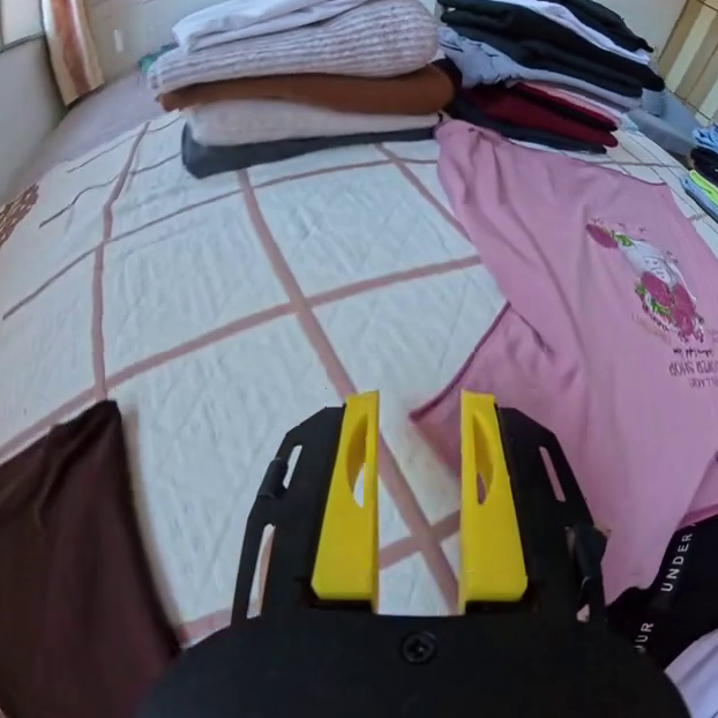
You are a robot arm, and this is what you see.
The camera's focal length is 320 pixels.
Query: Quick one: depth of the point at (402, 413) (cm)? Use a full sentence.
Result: Along the camera's viewing axis, the point at (402, 413) is 22.9cm out.
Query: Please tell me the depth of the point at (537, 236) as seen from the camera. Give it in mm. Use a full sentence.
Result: The depth of the point at (537, 236) is 338mm.
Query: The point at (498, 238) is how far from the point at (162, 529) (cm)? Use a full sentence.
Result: The Euclidean distance from the point at (162, 529) to the point at (498, 238) measures 41.5cm.
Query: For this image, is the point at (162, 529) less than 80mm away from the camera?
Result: Nope
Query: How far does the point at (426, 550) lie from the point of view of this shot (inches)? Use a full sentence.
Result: The camera sees the point at (426, 550) at a depth of 7.1in.
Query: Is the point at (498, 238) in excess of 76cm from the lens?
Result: Nope
